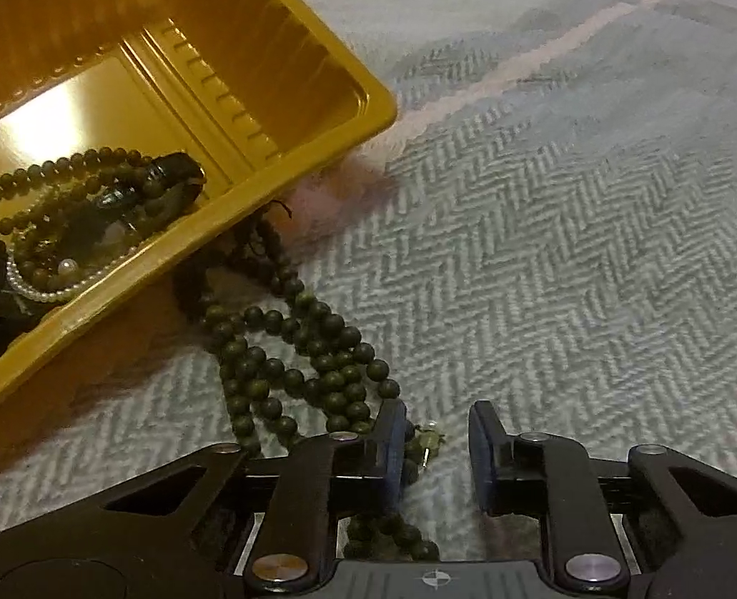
[request] For this photo, is the surface at (x=505, y=186) or the surface at (x=55, y=472) closer to the camera? Reply in plain English.
[reply] Between the surface at (x=505, y=186) and the surface at (x=55, y=472), the one that comes first in depth is the surface at (x=55, y=472).
[request] What distance separates the surface at (x=131, y=429) from the camera (cm)? Roughly is fine. Reply in plain English.
[reply] Looking through the camera, the surface at (x=131, y=429) is about 16 centimeters away.
[request] How far back from the lens is the surface at (x=663, y=344) (cm)? Roughly is fine. Reply in plain English.
[reply] The camera sees the surface at (x=663, y=344) at a depth of 18 centimeters.
[request] Tell me how far into the scene the surface at (x=183, y=320) sits, measured from the camera. Give it in cm. Roughly is fine. Reply in plain English.
[reply] Measured from the camera, the surface at (x=183, y=320) is 20 centimeters away.
[request] distance camera the surface at (x=550, y=33)
Give it in cm. Roughly is fine. Reply in plain English.
[reply] The surface at (x=550, y=33) has a depth from the camera of 42 centimeters.
[request] Give me the range from the camera to the surface at (x=217, y=341). Give it in cm. Roughly is fine. Reply in plain English.
[reply] The surface at (x=217, y=341) is at a depth of 19 centimeters.
